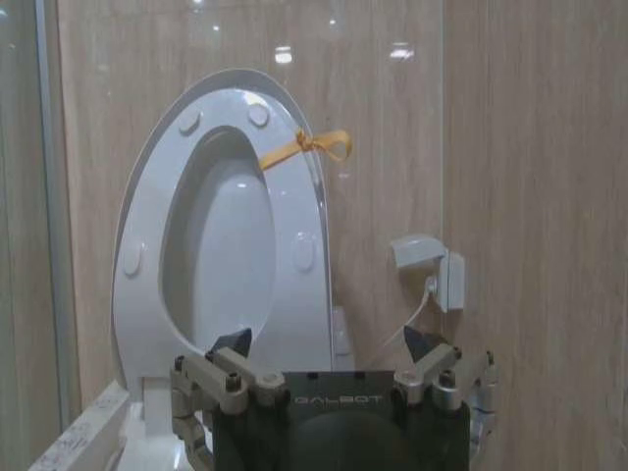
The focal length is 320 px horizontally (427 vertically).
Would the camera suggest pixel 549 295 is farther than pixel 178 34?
No

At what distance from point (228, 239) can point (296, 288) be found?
0.600ft

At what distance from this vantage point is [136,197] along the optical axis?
0.565 m

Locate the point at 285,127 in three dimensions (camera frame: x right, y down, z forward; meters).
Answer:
(-0.061, -0.154, 0.557)

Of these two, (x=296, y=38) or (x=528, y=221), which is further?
(x=296, y=38)

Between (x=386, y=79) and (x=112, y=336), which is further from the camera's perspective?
(x=386, y=79)

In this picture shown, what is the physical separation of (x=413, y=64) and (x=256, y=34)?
424 mm

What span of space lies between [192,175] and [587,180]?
57.4 centimetres

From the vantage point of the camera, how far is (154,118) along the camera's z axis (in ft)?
2.839

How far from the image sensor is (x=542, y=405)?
0.410m

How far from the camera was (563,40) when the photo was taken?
0.375 metres

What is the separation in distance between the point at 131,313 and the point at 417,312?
2.034ft

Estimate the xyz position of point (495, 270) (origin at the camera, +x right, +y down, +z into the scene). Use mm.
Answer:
(304, 34, 551)

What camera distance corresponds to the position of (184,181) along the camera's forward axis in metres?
0.571

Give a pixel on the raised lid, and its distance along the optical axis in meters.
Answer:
(137,254), 0.539 meters

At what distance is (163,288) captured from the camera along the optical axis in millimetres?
553

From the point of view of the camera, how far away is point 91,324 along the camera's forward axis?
2.814 ft

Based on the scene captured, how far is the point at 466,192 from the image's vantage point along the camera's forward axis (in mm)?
683
